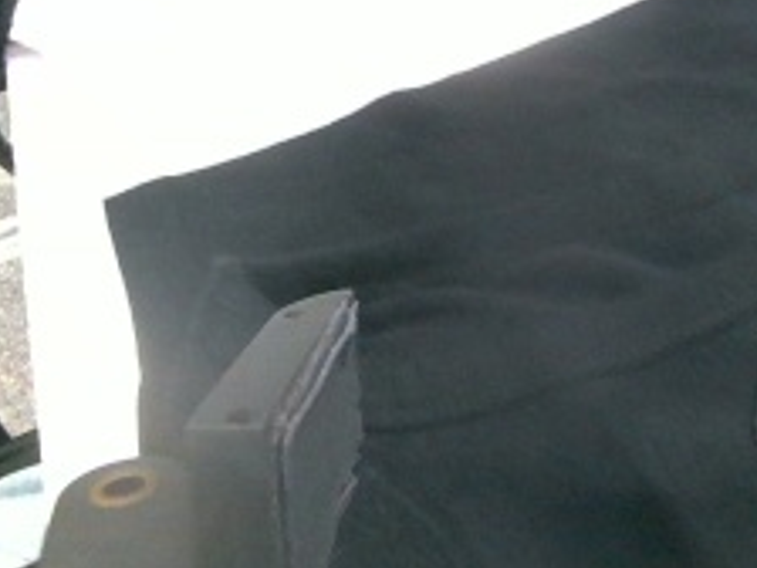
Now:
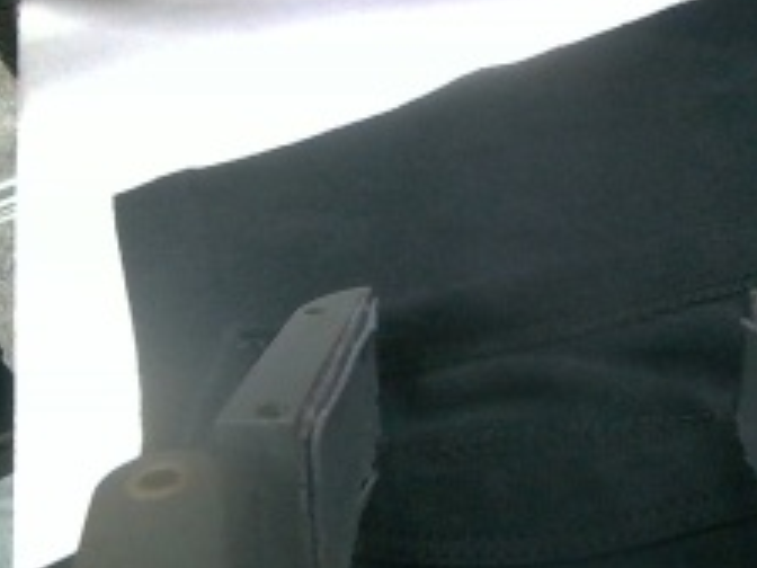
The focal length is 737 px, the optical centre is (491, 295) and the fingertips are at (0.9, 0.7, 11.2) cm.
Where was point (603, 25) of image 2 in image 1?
[488, 56]
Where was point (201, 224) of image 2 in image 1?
[184, 226]
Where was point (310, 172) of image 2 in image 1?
[278, 176]
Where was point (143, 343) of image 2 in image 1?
[141, 338]
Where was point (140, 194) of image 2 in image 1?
[126, 199]
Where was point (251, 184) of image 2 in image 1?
[226, 188]
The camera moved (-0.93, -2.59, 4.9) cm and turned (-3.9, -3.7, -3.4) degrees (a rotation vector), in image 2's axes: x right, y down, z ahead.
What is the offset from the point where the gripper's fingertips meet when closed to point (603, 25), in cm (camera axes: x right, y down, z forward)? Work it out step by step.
Same point in image 1: (488, 56)
Lens distortion: small
With the camera's turn undone = (488, 56) rotated by (3.9, 3.7, 3.4) degrees = (552, 0)
Disparity in x = 552 - 603 = -51 px
Pixels from centre = 552 - 491 = 61 px
Depth = (focal length * move right - pixels from centre * move ahead) / disparity = (737 * (-0.93) - 61 * 4.9) / (-51) = (-685.41 - 298.9) / (-51) = -984.31 / (-51) = 19.3 cm
Right of the camera = (x - centre x) * depth / focal length = (603 - 491) * 19.3 / 737 = 2.9 cm
Down from the camera = (y - centre y) * depth / focal length = (25 - 295) * 19.3 / 737 = -7.1 cm
Offset = (right, down, depth) - fingertips = (2.9, -7.1, 19.3) - (0.9, 0.7, 11.2) = (2.0, -7.8, 8.1) cm
Would the fingertips close on that exact spot? no
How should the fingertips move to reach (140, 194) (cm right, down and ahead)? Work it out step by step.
Same point in image 1: (126, 199)
Lens distortion: small
With the camera's turn undone = (126, 199) rotated by (3.9, 3.7, 3.4) degrees = (187, 131)
Disparity in y = 131 - 194 = -63 px
Pixels from centre = 131 - 295 = -164 px
Depth = (focal length * move down - pixels from centre * move ahead) / disparity = (737 * (-2.59) - (-164) * 4.9) / (-63) = (-1908.83 - (-803.6)) / (-63) = -1105.23 / (-63) = 17.5 cm
Right of the camera = (x - centre x) * depth / focal length = (140 - 491) * 17.5 / 737 = -8.3 cm
Down from the camera = (y - centre y) * depth / focal length = (194 - 295) * 17.5 / 737 = -2.4 cm
Offset = (right, down, depth) - fingertips = (-8.3, -2.4, 17.5) - (0.9, 0.7, 11.2) = (-9.2, -3.1, 6.3) cm
Would the fingertips close on that exact spot? no
